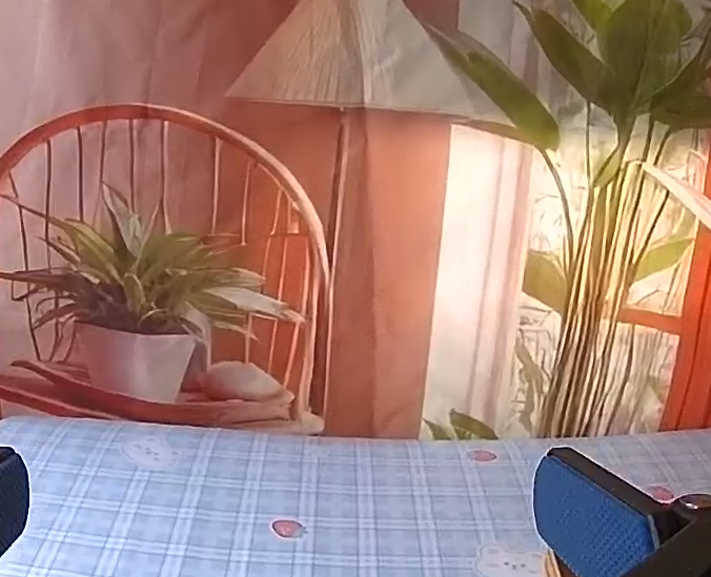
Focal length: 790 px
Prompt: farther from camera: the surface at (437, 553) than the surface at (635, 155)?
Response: nope

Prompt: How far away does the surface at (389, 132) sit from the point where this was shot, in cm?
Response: 78.0 centimeters

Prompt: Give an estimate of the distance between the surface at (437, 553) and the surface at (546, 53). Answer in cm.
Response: 48.0 centimeters

